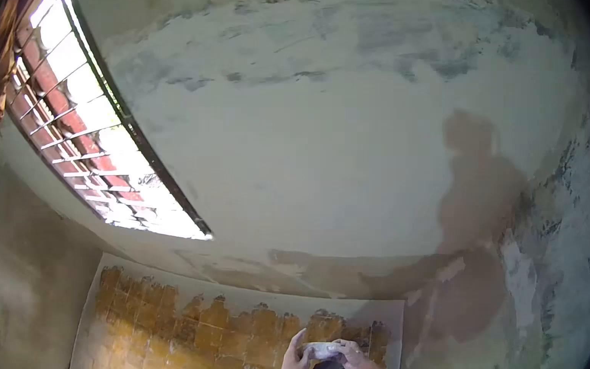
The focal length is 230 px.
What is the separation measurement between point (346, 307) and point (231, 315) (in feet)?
2.692

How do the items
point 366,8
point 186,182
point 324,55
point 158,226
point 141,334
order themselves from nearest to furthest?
1. point 366,8
2. point 324,55
3. point 186,182
4. point 158,226
5. point 141,334

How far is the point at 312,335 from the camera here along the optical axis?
1.323m

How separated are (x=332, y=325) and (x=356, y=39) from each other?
5.241ft

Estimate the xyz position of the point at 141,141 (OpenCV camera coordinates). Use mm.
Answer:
(-402, -119, 515)

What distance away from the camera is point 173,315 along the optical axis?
56.59 inches

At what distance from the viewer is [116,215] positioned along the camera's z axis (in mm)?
1009

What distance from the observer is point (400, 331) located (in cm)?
127.8

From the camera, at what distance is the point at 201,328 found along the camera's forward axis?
1.378 metres

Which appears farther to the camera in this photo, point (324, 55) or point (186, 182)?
point (186, 182)

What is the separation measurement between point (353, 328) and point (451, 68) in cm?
156.4

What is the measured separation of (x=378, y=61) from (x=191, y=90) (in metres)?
0.318

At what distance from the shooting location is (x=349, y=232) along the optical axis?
705 millimetres

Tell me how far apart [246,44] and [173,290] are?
1876 mm

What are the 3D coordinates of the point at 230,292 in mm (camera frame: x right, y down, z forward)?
(-463, 800, 1560)

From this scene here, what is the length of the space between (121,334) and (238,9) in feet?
7.311

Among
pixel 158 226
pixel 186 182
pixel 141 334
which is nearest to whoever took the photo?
pixel 186 182

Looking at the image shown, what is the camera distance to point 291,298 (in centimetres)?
154.1

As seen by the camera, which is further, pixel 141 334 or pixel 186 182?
pixel 141 334

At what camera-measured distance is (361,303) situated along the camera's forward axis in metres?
1.501

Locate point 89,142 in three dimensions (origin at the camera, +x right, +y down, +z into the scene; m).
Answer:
(-0.747, -0.163, 0.599)

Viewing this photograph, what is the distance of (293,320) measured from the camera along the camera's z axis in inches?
54.69
